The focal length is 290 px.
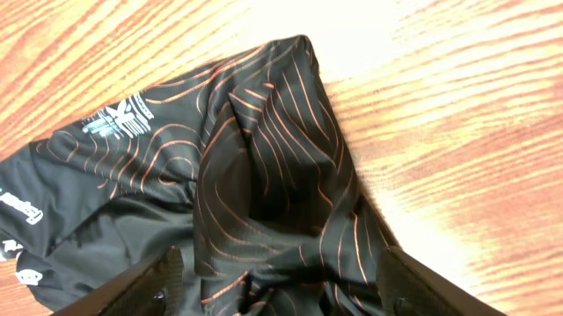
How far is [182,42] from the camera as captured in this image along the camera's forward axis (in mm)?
204

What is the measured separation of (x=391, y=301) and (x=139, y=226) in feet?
0.726

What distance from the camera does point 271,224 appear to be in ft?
0.675

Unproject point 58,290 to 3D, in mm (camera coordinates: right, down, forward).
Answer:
(-215, 130, 275)

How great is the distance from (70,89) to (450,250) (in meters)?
0.321

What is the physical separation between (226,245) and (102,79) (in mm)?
162

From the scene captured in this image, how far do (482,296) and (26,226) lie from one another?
1.253ft

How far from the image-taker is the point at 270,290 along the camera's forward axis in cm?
22.6

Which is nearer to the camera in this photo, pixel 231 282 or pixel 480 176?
pixel 480 176

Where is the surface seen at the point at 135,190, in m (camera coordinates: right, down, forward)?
(-0.121, 0.029, 0.241)

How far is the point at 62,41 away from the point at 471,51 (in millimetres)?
293

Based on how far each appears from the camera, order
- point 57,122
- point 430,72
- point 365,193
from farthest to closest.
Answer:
point 57,122 → point 365,193 → point 430,72

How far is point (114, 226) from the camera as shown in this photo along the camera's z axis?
0.247 meters

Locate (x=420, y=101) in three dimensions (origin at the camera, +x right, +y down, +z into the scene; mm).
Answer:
(92, -36, 186)

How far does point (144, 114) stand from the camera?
0.725 ft

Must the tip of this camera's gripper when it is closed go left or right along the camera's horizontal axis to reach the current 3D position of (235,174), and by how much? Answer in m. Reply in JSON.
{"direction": "left", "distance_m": 0.030}

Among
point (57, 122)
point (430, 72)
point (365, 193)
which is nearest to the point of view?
point (430, 72)

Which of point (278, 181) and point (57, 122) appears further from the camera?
point (57, 122)

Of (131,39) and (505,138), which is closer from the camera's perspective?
(505,138)

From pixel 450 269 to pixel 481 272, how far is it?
0.82 inches

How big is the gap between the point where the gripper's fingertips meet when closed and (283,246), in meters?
0.112

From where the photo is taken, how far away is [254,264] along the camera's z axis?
0.213 meters

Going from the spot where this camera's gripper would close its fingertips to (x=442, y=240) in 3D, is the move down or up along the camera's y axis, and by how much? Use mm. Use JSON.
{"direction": "down", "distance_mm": 27}

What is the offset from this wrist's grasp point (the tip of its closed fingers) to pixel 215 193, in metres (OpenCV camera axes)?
(-0.044, -0.009, 0.104)

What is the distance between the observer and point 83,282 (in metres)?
0.263

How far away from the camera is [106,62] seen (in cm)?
21.9

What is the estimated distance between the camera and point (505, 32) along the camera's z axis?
168mm
